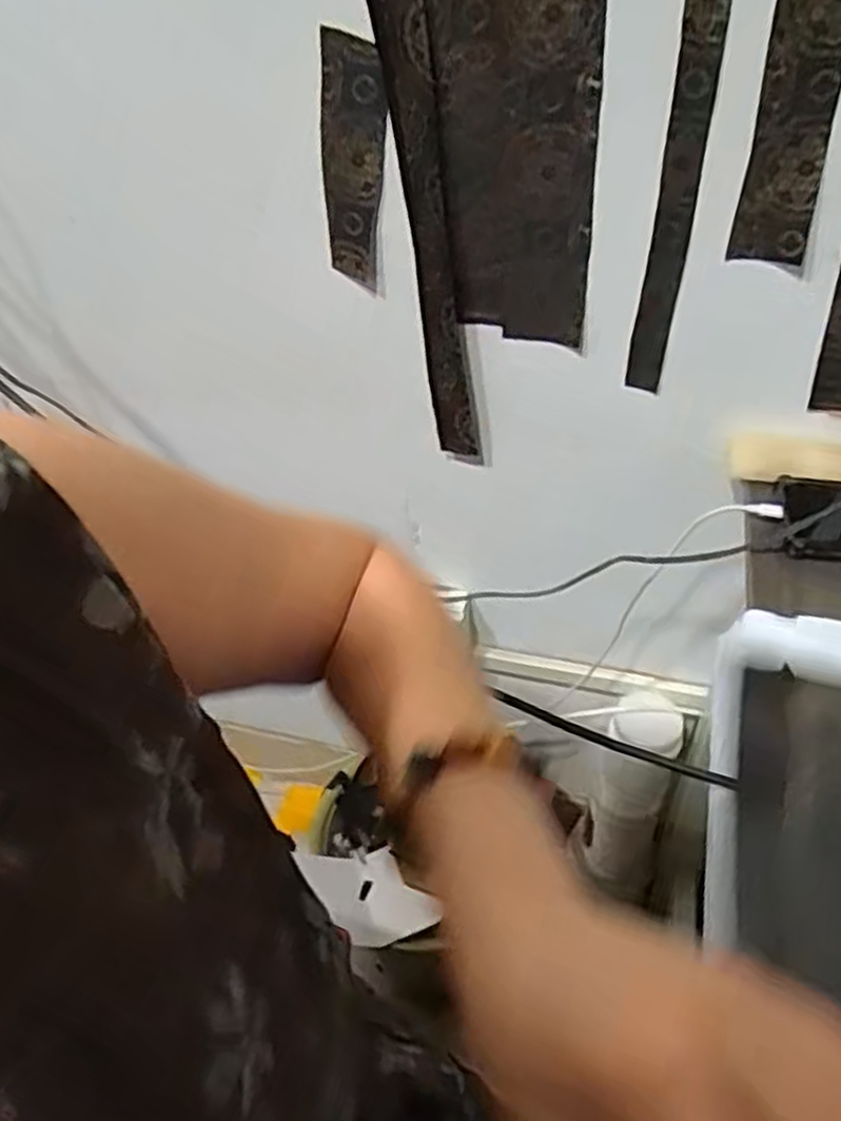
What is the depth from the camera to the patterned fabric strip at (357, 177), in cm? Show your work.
Edges: (356, 35), (356, 284)
Real size across the view ≈ 18.4 cm
Apparent size = 284 − 35 = 249 px
Focal length ≈ 830 px
Depth = focal length × real size / apparent size = 830 × 18.4 / 249 = 61.3 cm
